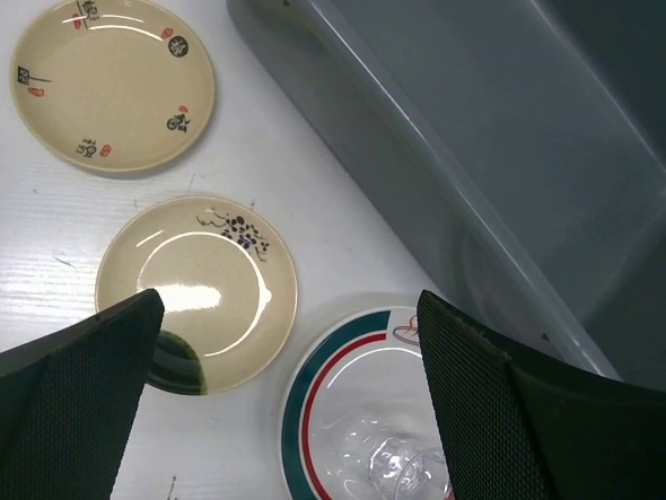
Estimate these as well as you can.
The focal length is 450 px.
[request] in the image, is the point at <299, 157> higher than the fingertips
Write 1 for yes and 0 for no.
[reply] 1.
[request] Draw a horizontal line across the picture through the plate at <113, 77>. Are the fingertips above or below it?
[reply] Below.
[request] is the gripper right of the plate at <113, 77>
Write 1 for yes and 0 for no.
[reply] 1
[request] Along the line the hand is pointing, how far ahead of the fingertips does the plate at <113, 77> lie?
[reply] 9.8in.
